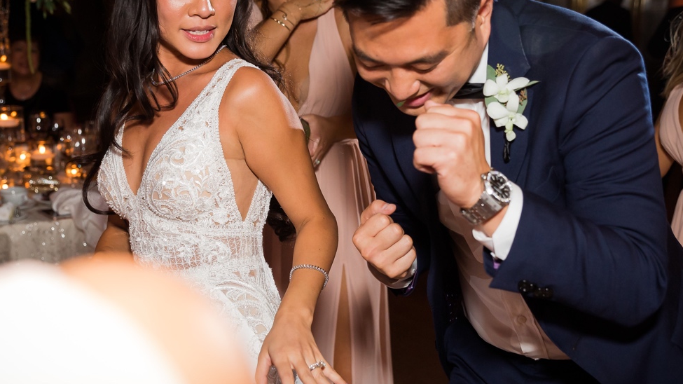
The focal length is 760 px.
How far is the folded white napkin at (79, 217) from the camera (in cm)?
333.8
